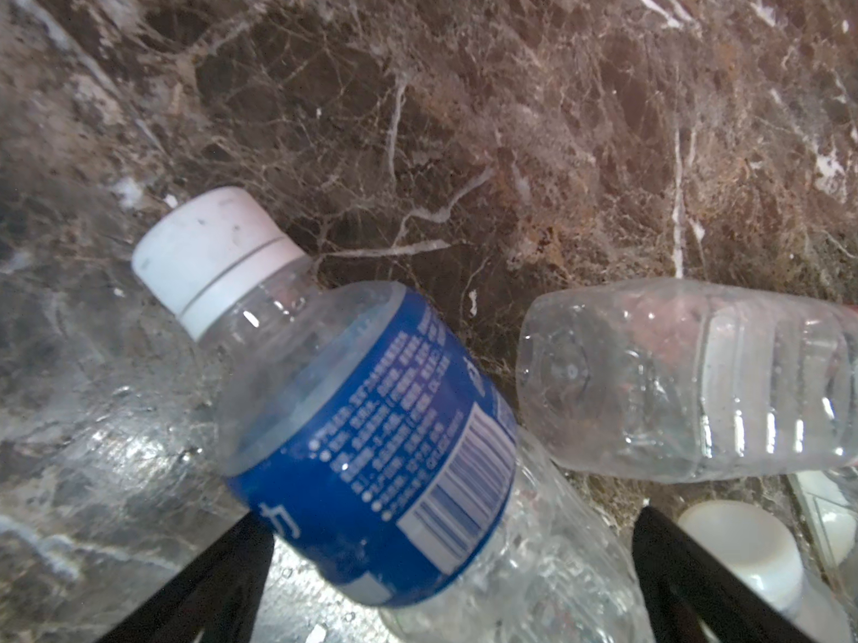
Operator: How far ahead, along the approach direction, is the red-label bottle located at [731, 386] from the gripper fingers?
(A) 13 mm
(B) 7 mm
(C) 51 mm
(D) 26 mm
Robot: D
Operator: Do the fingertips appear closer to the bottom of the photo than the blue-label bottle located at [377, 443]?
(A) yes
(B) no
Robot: A
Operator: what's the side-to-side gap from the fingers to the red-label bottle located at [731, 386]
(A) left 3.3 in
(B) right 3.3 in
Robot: B
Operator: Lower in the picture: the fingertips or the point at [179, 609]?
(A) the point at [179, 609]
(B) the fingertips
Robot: A
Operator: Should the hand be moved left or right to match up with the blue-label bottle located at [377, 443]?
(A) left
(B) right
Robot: A
